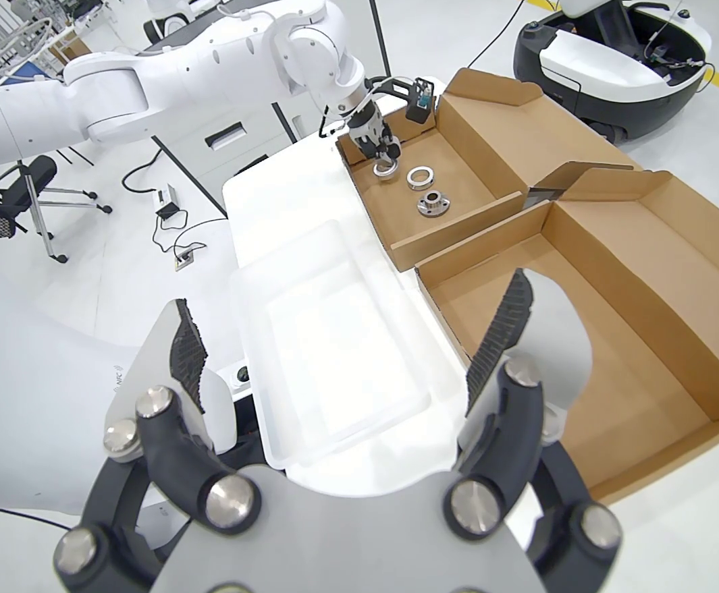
The spot at (562, 365) closer than the spot at (136, 251)?
a: Yes b: No
Answer:
a
Guess how far the spot at (564, 31) is from the lens.
a: 126.8 centimetres b: 258.2 centimetres
Answer:
a
Which one is less deep in the scene, the spot at (695, 116) or the spot at (400, 127)?
a: the spot at (695, 116) b: the spot at (400, 127)
Answer:
b
hey which is further back, the spot at (5, 393) or the spot at (439, 579)
a: the spot at (439, 579) b: the spot at (5, 393)
Answer:
b
How far is the spot at (439, 579) away from the spot at (695, 116)?
a: 114.8 centimetres b: 212.1 centimetres
Answer:
b
